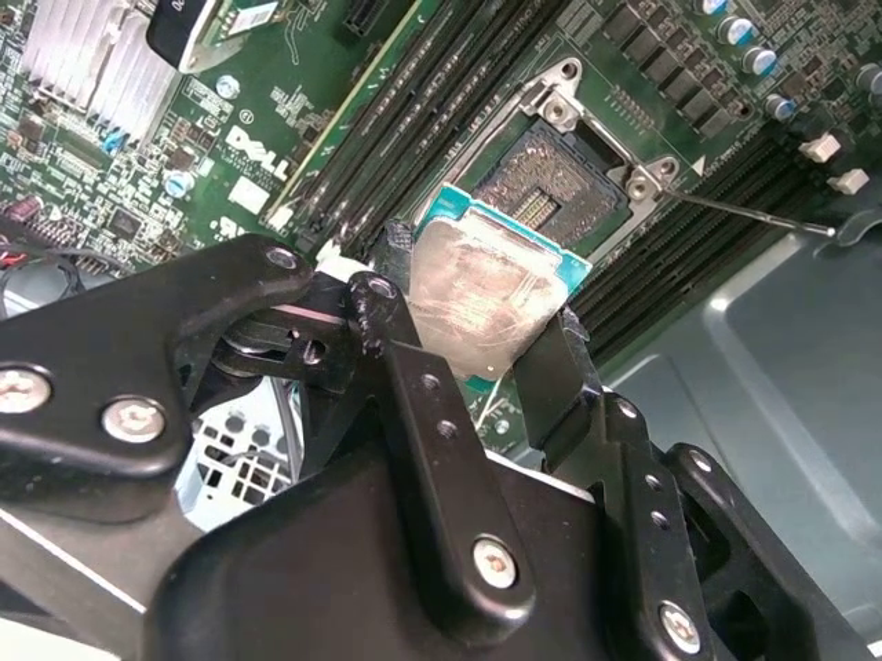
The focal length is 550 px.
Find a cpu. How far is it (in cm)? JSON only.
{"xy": [483, 295], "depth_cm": 14.2}
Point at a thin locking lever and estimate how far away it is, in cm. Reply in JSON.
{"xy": [744, 212], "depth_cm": 21.9}
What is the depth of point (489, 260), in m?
0.137
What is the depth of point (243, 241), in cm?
10.2
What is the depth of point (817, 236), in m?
0.224
